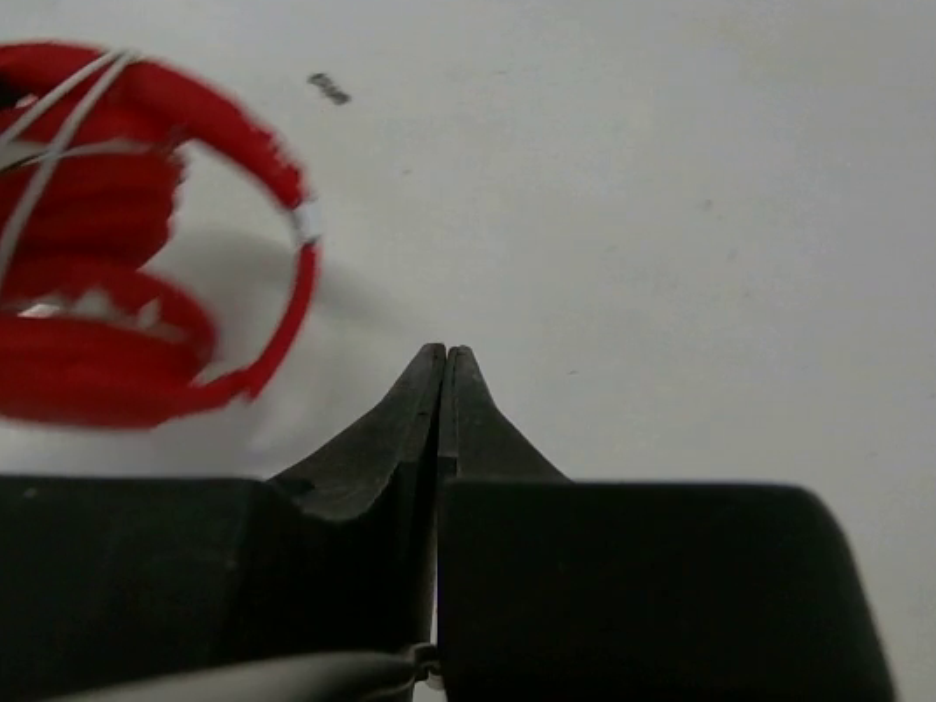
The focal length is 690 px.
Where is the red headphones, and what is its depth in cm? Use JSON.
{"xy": [48, 202], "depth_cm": 21.9}
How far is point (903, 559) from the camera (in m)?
0.408
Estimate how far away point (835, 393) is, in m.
0.437
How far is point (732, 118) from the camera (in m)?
0.495
